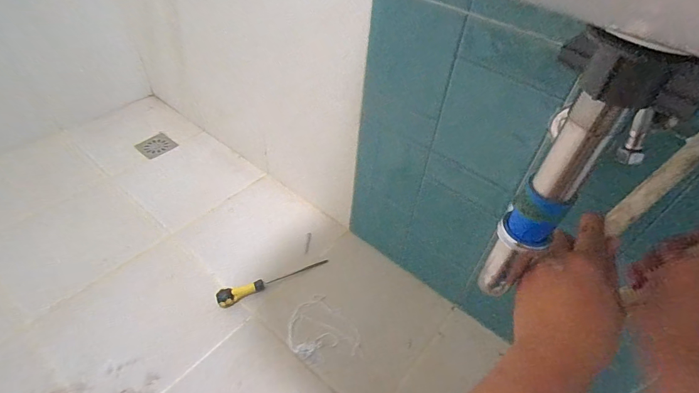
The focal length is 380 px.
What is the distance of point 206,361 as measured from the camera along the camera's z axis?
0.703 m

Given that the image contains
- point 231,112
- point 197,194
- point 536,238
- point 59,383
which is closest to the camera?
point 536,238

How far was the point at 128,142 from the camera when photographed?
3.881 feet

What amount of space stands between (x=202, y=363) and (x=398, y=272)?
0.442 metres

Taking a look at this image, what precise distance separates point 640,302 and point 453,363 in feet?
1.473

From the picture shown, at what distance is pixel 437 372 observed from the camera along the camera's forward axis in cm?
73.4

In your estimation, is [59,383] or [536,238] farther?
[59,383]

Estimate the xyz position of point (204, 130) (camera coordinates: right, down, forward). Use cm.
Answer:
(-48.9, -22.4, 127.3)

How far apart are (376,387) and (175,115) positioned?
1108 mm

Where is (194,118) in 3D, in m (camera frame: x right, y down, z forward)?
(-0.536, -0.270, 1.301)

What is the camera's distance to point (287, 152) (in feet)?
3.565

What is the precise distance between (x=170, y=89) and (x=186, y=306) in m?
0.819

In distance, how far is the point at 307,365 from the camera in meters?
0.713

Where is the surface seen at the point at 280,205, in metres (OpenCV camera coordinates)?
(-0.191, 0.025, 1.036)

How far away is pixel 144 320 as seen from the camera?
0.811 meters

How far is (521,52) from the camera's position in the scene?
74.0 centimetres

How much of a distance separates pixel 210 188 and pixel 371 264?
51.3 centimetres

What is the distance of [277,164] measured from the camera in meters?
1.089

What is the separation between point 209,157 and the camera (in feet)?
3.735

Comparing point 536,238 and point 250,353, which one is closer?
point 536,238

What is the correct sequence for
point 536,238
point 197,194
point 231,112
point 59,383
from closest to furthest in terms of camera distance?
point 536,238, point 59,383, point 197,194, point 231,112

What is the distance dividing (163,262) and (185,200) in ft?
0.627

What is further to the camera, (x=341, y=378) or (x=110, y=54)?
(x=110, y=54)
